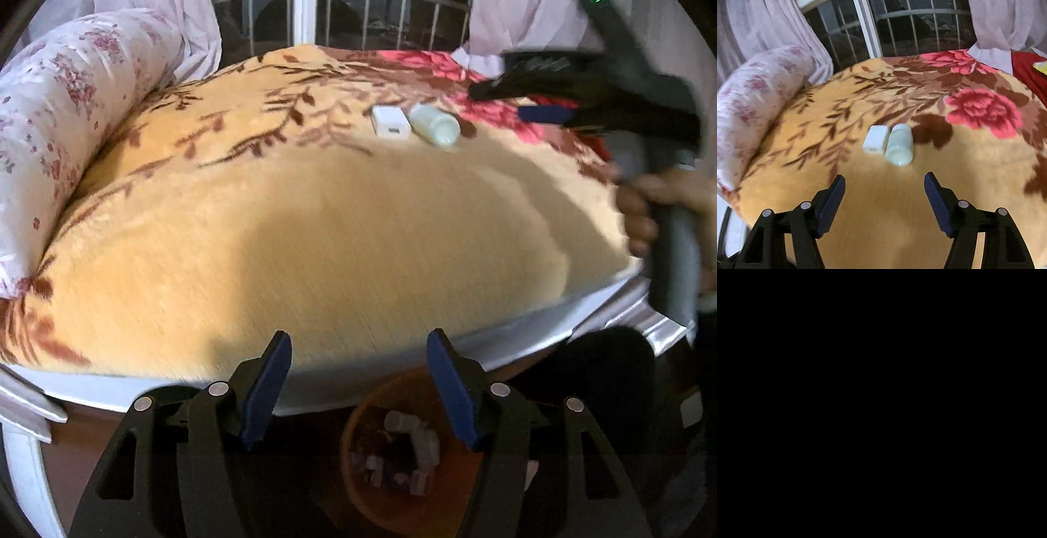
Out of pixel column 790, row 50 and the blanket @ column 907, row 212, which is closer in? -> The blanket @ column 907, row 212
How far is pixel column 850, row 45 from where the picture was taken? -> 655 millimetres
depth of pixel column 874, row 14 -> 516 millimetres
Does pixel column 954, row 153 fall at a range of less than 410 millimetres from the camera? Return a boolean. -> True
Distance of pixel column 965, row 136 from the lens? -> 236 millimetres
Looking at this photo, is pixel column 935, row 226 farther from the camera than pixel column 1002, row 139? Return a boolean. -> False
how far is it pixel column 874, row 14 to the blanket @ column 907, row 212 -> 755 millimetres
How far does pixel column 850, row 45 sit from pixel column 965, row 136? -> 706 millimetres
